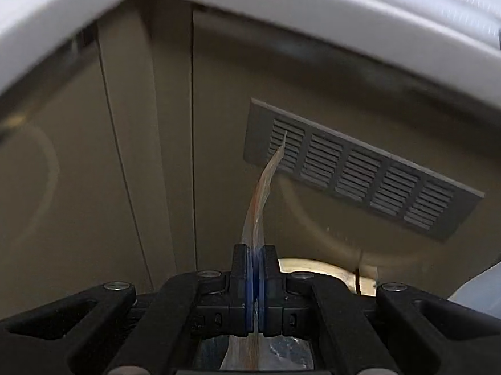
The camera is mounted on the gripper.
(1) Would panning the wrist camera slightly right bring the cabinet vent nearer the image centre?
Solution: Yes
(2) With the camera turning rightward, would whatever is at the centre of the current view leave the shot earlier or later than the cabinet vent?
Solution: Earlier
